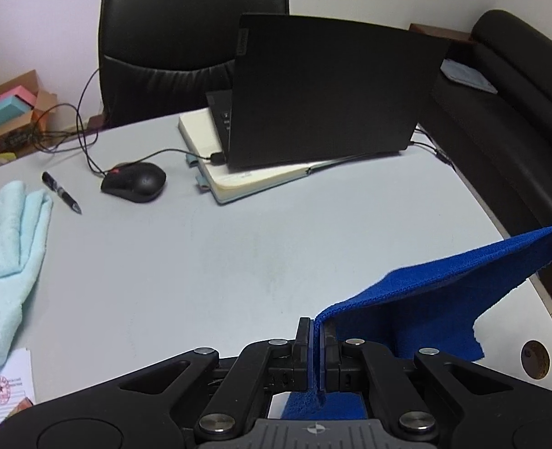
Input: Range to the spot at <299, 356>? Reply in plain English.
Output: I'd say 10.4 cm.
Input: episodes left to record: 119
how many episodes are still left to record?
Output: There are 119 episodes left to record.
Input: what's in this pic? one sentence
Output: A black gripper holds a blue cloth over a light grey desk with a laptop, mouse and pen on it.
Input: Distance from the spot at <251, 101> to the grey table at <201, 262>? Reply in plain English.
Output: Roughly 20.8 cm in a straight line.
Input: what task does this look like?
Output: handling a blue cloth
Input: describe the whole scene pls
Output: A light grey desk has an open black laptop resting on a book or notebook, with a wired black mouse and a pen to its left. A black gripper at the bottom edge is holding a blue cloth, and a folded light blue cloth sits at the left edge. Behind the desk there's a black chair, with a dark sofa or seat off to the right.
